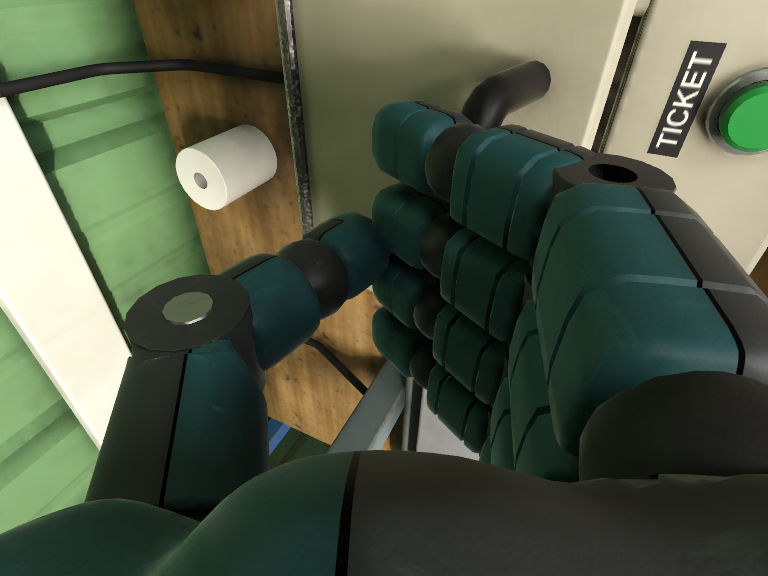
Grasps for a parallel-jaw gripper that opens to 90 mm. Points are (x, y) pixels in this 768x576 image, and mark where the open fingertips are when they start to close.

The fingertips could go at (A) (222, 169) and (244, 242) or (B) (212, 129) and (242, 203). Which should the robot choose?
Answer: B

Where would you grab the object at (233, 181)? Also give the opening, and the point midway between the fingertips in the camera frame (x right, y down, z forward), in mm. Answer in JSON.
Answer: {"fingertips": [[199, 128], [246, 206]], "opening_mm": 82, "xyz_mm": [-155, -116, 425]}

